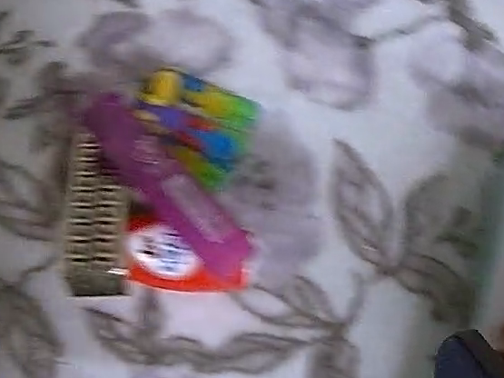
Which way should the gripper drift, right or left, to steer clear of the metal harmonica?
right
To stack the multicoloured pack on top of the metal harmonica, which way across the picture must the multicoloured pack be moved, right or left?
left
